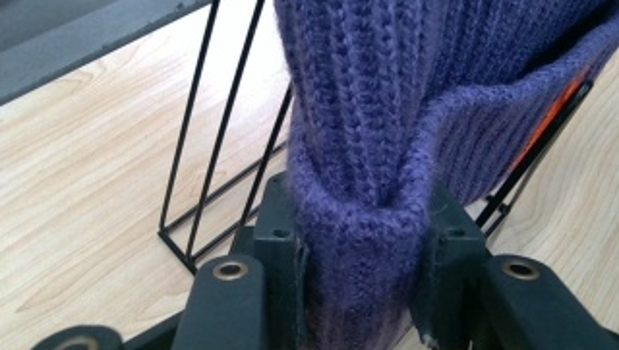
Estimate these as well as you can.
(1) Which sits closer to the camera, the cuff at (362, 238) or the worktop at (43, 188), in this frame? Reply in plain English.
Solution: That would be the cuff.
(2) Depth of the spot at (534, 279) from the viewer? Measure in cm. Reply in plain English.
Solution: About 6.7 cm.
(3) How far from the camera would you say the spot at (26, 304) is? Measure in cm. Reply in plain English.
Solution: Roughly 25.4 cm.
